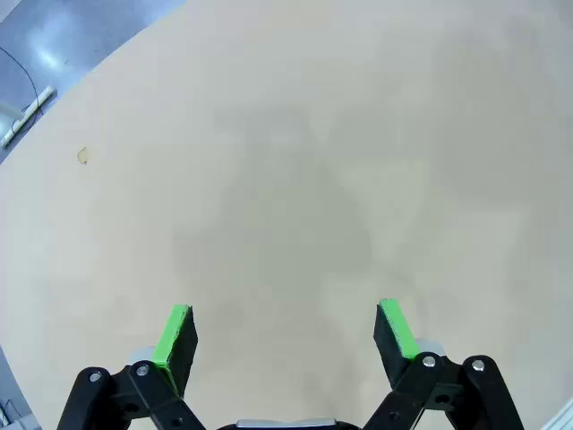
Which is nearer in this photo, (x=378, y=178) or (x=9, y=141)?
(x=378, y=178)

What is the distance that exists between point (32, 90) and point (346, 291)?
2168mm

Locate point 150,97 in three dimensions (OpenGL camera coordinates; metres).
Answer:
(-0.133, 0.122, -0.287)

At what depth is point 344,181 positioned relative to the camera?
0.256 m

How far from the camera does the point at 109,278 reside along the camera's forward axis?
27.0 centimetres

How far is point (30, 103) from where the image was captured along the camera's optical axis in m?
1.421

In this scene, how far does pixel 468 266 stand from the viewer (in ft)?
0.777

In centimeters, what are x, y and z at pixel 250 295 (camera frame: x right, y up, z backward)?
(-2.8, -5.9, -25.4)

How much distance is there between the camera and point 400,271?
24.3 centimetres

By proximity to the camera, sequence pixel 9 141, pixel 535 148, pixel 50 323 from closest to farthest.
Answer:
pixel 535 148, pixel 50 323, pixel 9 141

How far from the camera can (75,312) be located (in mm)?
270

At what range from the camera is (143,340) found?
0.259 meters

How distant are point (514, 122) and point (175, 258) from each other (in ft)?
1.101

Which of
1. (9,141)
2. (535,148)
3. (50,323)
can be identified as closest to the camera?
(535,148)

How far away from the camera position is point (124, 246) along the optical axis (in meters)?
0.271

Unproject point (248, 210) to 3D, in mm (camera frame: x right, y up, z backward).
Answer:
(-30, 9, -262)

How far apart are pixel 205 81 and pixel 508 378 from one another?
39.4 centimetres

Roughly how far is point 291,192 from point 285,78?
10.6cm

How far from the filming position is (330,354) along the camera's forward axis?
24.1 centimetres

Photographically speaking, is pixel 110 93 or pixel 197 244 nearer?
pixel 197 244

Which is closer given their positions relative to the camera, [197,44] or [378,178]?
[378,178]

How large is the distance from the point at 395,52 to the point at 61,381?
48.3 cm

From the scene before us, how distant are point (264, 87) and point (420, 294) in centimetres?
22.0
